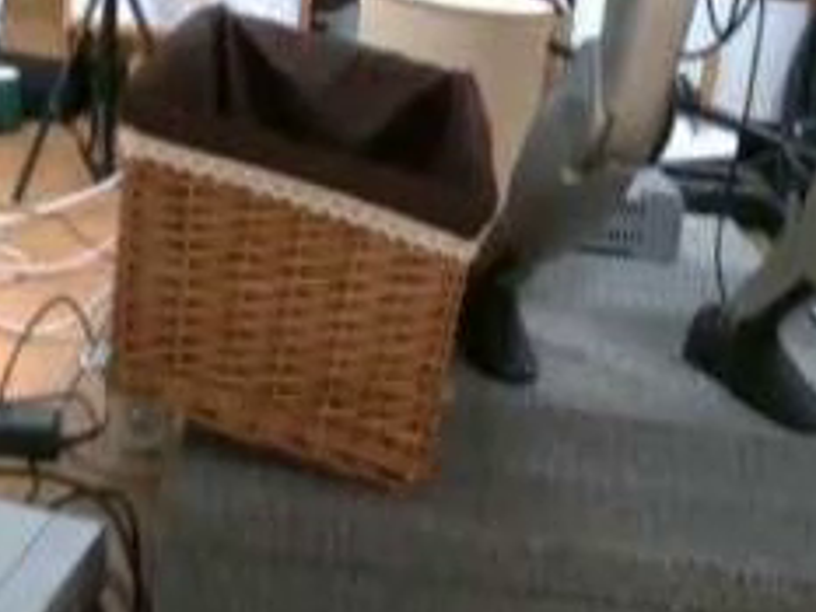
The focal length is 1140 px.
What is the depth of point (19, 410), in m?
1.263
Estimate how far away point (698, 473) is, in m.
1.089
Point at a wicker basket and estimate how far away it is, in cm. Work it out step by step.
Position in the image: (281, 302)
Edge pixels: (118, 264), (445, 366)
Size in the image = √((445 − 118)² + (366 − 264)²) = 343 px
True size ≈ 28.8 cm
Depth = focal length × true size ÷ size in the image = 1140 × 28.8 ÷ 343 = 95.7 cm
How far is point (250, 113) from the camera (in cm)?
130.2
